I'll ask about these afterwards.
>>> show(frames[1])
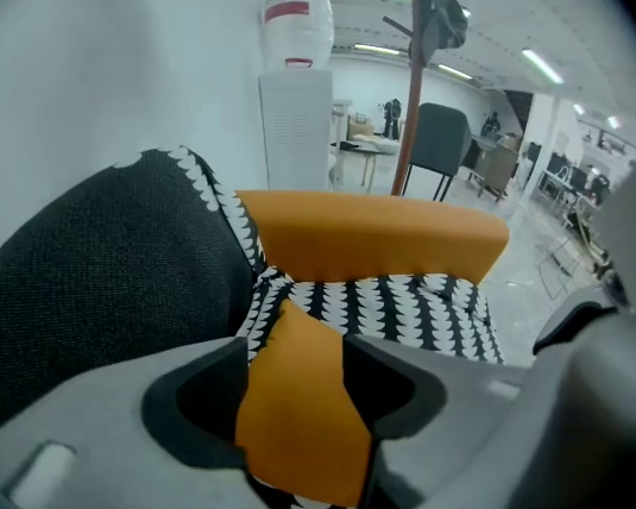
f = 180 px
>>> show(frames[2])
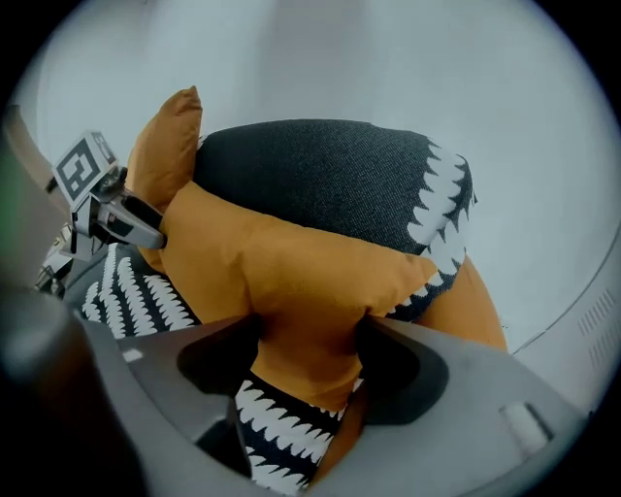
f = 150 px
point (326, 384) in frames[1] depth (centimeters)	13.4
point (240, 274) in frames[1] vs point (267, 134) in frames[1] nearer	point (240, 274) in frames[1]
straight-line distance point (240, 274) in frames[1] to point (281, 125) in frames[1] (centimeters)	63.8
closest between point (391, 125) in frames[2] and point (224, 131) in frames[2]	point (391, 125) in frames[2]
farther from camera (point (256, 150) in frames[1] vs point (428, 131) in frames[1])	point (428, 131) in frames[1]
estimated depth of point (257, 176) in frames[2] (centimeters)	19.2
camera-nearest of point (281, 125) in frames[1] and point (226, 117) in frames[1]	point (226, 117) in frames[1]
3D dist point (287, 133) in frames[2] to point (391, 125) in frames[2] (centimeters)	14.0
